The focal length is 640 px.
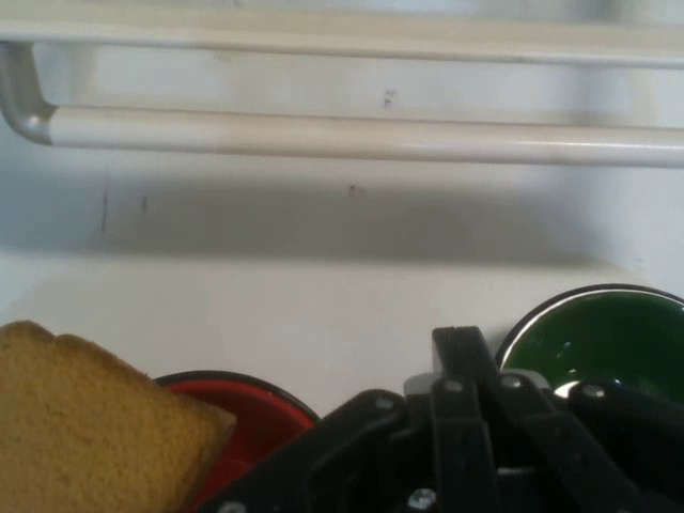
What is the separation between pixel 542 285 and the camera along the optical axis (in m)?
0.400

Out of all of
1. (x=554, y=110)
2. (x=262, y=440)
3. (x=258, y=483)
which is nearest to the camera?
(x=258, y=483)

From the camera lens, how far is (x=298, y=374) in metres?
0.374

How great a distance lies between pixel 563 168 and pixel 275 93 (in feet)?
0.641

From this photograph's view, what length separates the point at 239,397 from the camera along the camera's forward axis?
0.315 metres

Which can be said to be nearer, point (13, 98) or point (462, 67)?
point (13, 98)

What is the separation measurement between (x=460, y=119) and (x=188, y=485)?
28.1 centimetres

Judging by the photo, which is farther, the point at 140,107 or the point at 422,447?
the point at 140,107

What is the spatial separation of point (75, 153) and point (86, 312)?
0.337ft

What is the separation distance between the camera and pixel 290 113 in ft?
1.391

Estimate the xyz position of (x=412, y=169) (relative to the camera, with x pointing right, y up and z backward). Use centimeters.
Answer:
(4.5, 5.6, -41.9)

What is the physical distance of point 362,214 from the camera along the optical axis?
407 millimetres

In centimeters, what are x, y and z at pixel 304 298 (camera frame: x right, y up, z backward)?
(-2.3, -2.6, -38.8)

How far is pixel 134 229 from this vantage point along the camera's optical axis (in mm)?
395

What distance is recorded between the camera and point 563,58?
0.256 meters

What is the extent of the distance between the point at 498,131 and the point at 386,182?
140 mm

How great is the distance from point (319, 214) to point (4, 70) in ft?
0.620

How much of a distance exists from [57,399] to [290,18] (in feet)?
0.647

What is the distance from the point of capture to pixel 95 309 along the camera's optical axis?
1.242 ft

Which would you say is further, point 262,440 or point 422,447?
point 262,440

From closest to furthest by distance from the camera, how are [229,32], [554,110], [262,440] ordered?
[229,32], [262,440], [554,110]

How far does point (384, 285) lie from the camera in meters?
0.394

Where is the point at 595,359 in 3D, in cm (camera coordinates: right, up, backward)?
(14.6, -6.0, -37.7)
